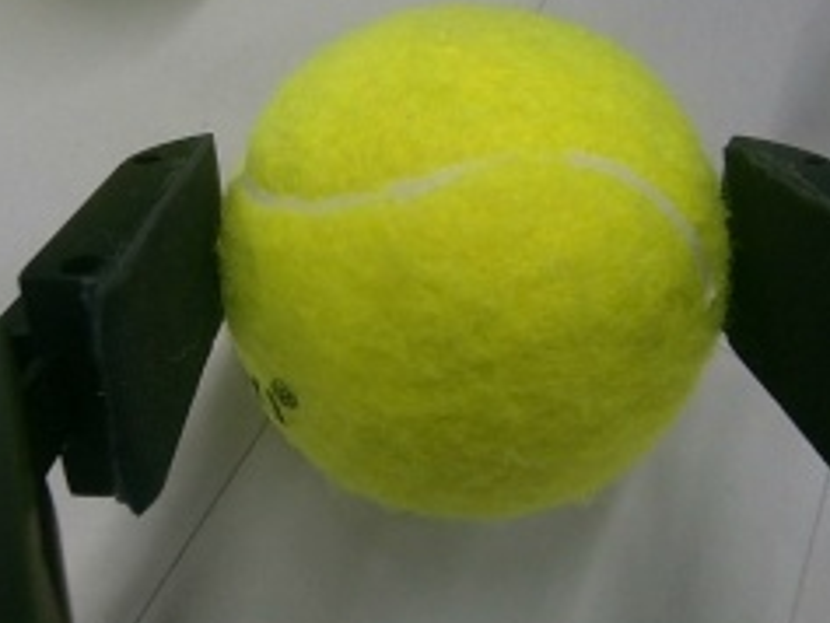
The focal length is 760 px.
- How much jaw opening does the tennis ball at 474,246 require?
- 5.5 cm.
